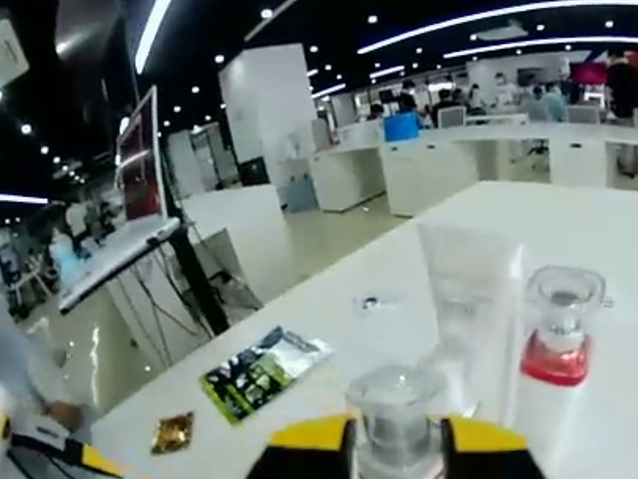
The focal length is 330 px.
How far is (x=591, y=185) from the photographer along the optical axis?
1.613 metres

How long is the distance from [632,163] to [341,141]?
328.3cm

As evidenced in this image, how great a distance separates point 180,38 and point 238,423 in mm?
4731

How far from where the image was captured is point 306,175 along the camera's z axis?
4.622 m

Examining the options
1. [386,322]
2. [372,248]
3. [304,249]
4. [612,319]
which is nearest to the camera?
[612,319]

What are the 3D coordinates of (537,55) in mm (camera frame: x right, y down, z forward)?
(3290, -3160, 3903)

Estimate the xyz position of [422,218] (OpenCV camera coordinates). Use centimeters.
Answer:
(24.5, -5.3, 75.7)

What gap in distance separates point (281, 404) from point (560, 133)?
2.644m

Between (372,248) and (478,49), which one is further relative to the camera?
(478,49)

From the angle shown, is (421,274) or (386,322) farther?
(421,274)

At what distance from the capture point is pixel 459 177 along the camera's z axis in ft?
8.649

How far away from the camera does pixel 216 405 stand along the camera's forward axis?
351 mm

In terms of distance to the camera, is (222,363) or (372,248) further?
(372,248)

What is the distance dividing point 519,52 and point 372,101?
268.3cm

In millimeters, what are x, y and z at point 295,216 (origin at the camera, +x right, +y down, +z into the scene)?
(-329, -315, 4557)

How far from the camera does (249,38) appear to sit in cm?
422.1

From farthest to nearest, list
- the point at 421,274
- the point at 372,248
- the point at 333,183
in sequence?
the point at 333,183, the point at 372,248, the point at 421,274

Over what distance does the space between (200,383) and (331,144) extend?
4.179m

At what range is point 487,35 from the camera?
436.2 cm

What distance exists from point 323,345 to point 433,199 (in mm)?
2768

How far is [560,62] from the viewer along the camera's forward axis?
3.692m

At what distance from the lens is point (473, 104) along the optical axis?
4677 millimetres

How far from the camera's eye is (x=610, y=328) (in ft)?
0.826
